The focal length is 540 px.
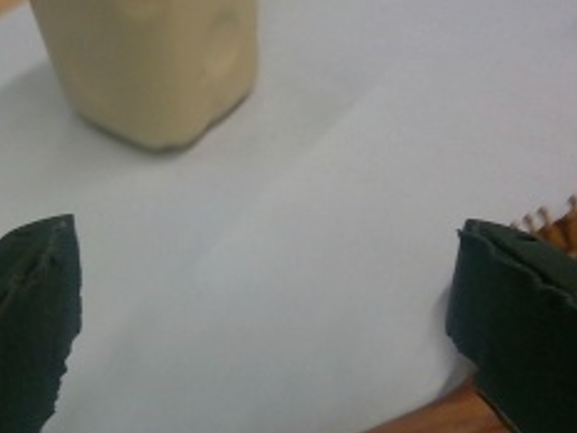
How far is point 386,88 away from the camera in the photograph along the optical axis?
0.976 ft

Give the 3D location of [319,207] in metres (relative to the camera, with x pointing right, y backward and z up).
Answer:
(0.013, -0.241, 0.004)

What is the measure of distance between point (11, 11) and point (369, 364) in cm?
34.2

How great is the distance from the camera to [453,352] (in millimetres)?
197

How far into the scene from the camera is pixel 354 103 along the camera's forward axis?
0.949 feet

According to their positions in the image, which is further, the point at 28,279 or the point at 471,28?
the point at 471,28

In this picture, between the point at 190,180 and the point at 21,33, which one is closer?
the point at 190,180

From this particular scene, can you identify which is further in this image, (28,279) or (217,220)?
(217,220)

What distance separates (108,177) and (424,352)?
15.9cm

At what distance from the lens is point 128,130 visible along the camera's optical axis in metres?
0.253

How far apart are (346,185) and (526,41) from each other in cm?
15.6

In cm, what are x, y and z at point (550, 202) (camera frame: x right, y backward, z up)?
(10.9, -24.4, 0.5)

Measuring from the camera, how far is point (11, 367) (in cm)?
6.8

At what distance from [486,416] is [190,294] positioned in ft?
0.360

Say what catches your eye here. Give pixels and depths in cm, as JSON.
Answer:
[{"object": "cup", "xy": [143, 36], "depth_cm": 20.8}]

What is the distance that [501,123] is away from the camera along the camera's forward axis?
0.915 feet

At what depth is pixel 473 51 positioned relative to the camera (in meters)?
0.320

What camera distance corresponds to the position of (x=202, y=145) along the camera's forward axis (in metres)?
0.267
